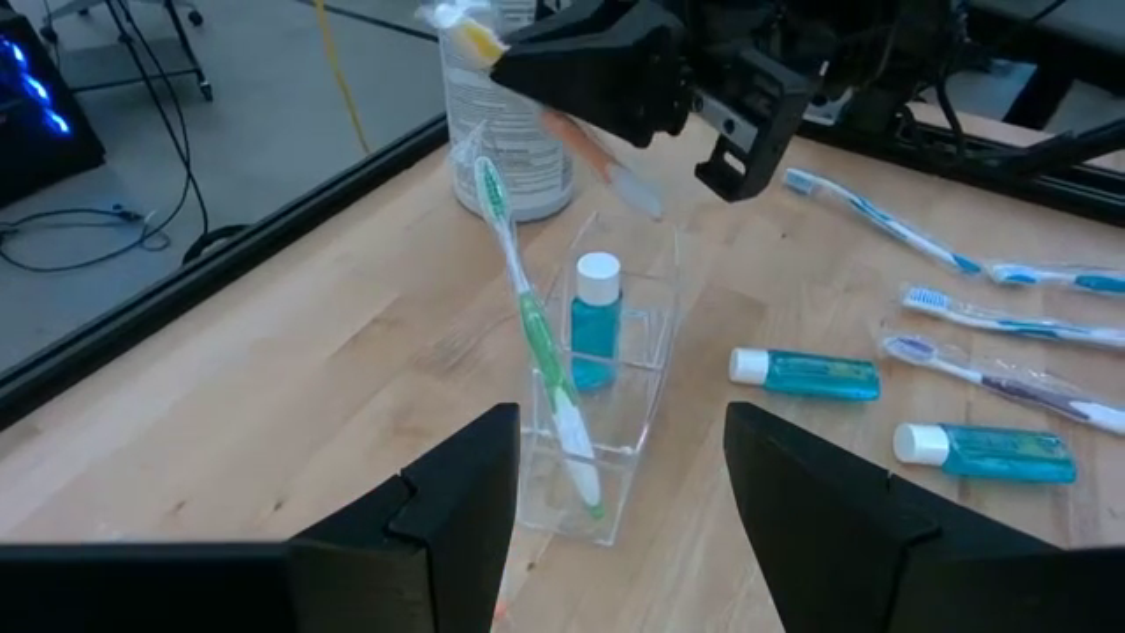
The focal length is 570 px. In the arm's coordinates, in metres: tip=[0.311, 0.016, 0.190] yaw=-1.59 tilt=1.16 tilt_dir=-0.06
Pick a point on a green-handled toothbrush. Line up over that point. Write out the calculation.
Green-handled toothbrush: pixel (533, 326)
Spot straight below the gripper: below the picture
Gap right in the picture ≈ -0.017 m
Gap up in the picture ≈ 0.125 m
Picture right, in the arm's axes = (cos(yaw), sin(yaw)) = (cos(-1.59), sin(-1.59)) = (-0.019, -1.000)
Picture up, in the arm's axes = (-sin(yaw), cos(yaw)) = (1.000, -0.019)
Move = gap right · picture right + gap up · picture up = -0.017 · (-0.019, -1.000) + 0.125 · (1.000, -0.019) = (0.125, 0.015) m
New position = tip + move = (0.311, 0.016) + (0.125, 0.015) = (0.436, 0.031) m
Distance to move = √(0.125² + 0.015²) = 0.126 m
Lined up before the move (within 0.02 m)? 0.126 ≥ 0.02, so no
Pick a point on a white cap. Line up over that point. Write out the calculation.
White cap: pixel (598, 276)
Spot straight below the gripper: below the picture
Gap right in the picture ≈ 0.014 m
Gap up in the picture ≈ 0.163 m
Picture right, in the arm's axes = (cos(yaw), sin(yaw)) = (cos(-1.59), sin(-1.59)) = (-0.019, -1.000)
Picture up, in the arm's axes = (-sin(yaw), cos(yaw)) = (1.000, -0.019)
Move = gap right · picture right + gap up · picture up = 0.014 · (-0.019, -1.000) + 0.163 · (1.000, -0.019) = (0.163, -0.017) m
New position = tip + move = (0.311, 0.016) + (0.163, -0.017) = (0.474, -0.001) m
Distance to move = √(0.163² + (-0.017)²) = 0.164 m
Lined up before the move (within 0.02 m)? 0.164 ≥ 0.02, so no
